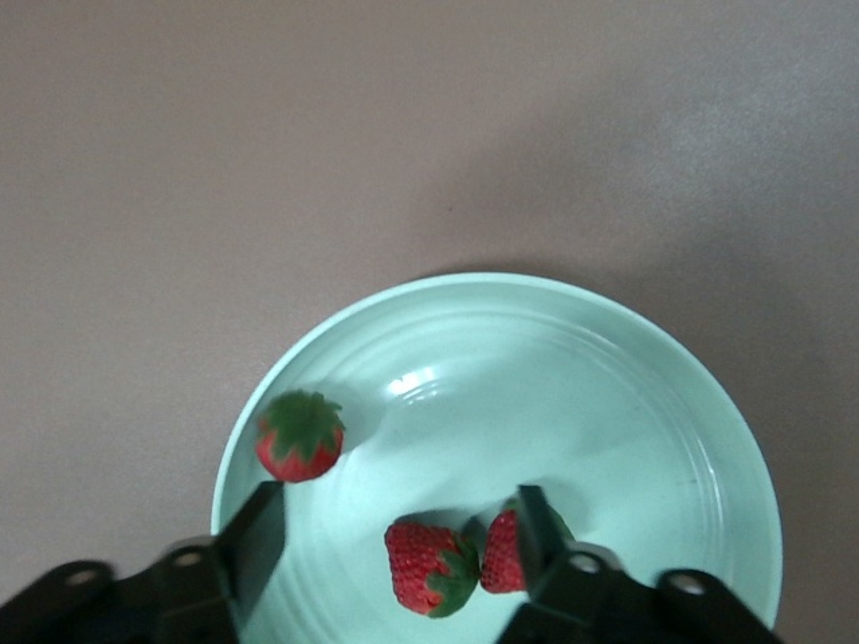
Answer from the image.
Left or right of the gripper: the mint-green plate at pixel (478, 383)?
=> right
Would the hand remain short of the mint-green plate following a 23 millimeters forward move along its axis?
=> yep
What advance is still needed to bring the fingertips level with the strawberry at pixel (299, 443)? Answer in mm.
=> 19
Left or right: which way must the jaws travel to line up with the strawberry at pixel (299, 443)?
=> left
